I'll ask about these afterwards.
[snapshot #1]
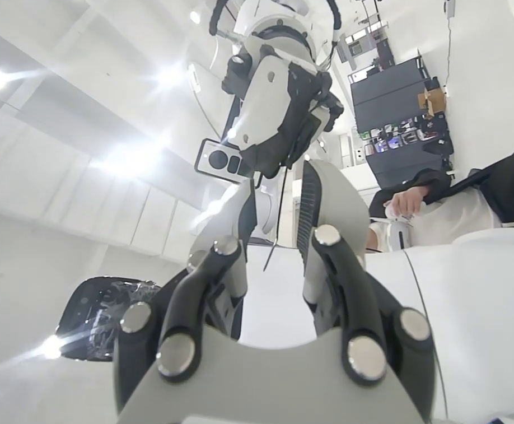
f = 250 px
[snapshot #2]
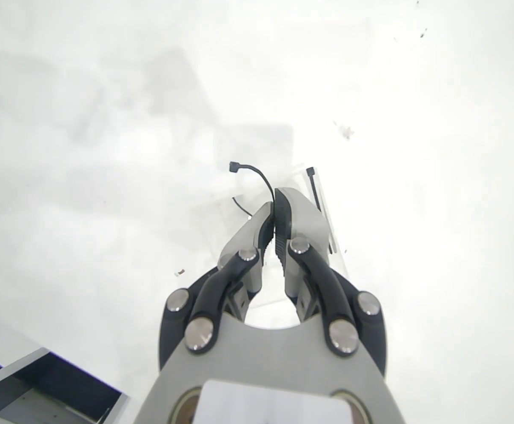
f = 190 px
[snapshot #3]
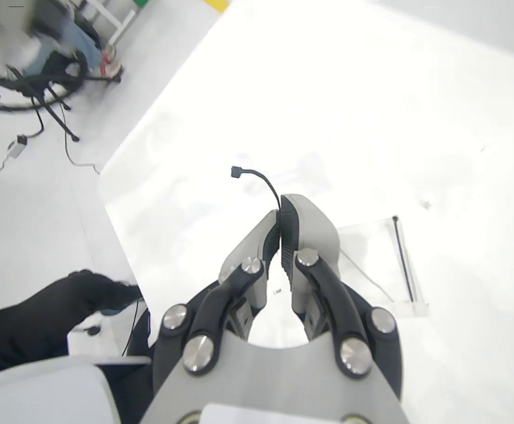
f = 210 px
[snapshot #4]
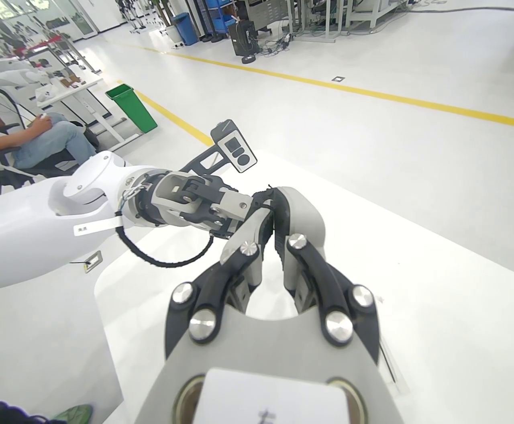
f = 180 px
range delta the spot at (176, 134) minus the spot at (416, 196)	1.05 meters
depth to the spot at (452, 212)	1.05 meters
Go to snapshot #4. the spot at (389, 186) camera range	1.23 meters
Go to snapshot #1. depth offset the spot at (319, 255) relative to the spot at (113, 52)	-4.09 meters
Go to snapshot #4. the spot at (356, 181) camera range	1.31 meters
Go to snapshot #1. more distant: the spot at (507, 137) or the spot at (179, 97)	the spot at (179, 97)
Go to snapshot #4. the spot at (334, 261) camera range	0.37 meters
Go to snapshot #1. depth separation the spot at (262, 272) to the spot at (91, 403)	4.32 meters
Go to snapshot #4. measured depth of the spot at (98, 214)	0.22 meters
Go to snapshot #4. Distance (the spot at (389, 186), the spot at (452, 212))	0.35 meters
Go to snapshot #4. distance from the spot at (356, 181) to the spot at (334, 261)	1.08 meters
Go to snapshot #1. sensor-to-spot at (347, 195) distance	0.10 meters
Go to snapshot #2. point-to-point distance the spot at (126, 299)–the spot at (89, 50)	0.23 meters
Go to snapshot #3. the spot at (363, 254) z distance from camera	0.23 meters
